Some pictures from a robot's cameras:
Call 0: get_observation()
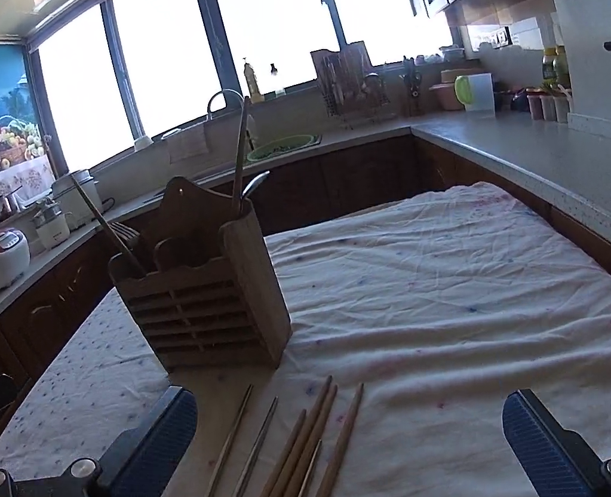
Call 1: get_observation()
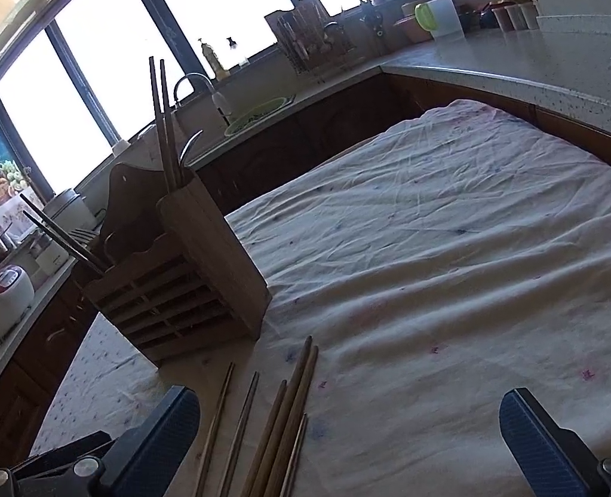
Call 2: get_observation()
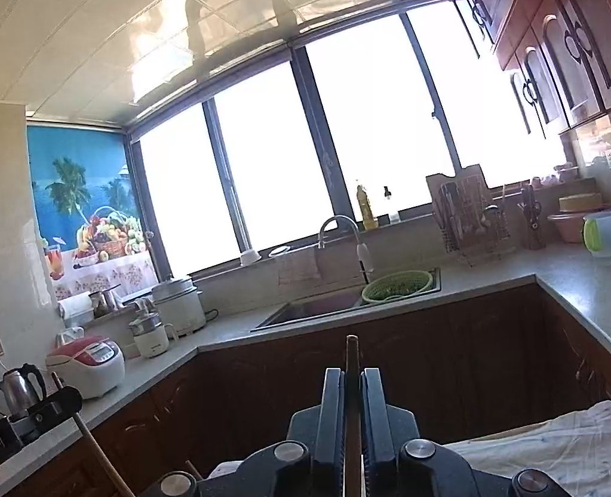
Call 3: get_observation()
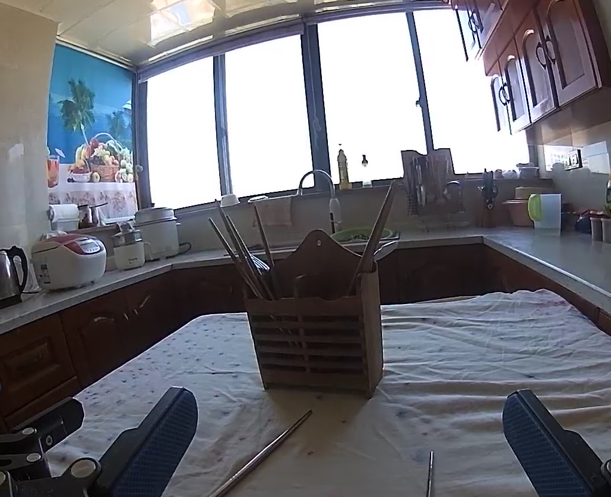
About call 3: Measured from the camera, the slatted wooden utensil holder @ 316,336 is 397 millimeters away.
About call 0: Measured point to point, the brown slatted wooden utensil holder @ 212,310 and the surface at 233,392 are 77 millimeters apart.
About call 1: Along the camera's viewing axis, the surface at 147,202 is 317 millimeters out.
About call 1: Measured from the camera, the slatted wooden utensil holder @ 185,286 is 283 millimeters away.
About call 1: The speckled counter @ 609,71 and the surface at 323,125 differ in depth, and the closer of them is the speckled counter @ 609,71.
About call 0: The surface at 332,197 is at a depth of 1410 millimeters.
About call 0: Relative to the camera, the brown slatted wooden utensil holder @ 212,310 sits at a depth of 316 millimeters.
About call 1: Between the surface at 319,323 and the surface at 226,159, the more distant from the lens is the surface at 226,159.
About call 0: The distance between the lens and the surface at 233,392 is 312 millimeters.
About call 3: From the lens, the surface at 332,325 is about 387 millimeters away.
